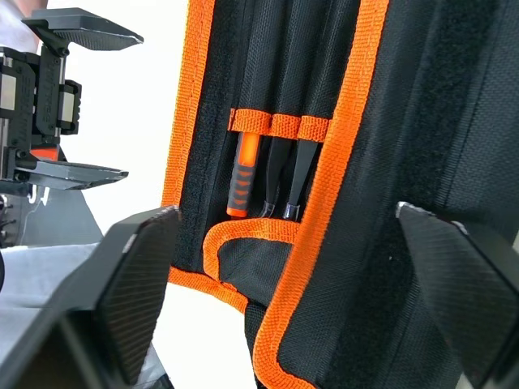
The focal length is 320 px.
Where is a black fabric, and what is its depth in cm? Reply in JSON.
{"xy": [251, 261], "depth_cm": 14.8}
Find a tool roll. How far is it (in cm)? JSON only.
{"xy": [327, 113], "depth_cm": 12.5}
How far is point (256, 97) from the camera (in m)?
0.14
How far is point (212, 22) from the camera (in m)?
0.15
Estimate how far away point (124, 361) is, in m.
0.07
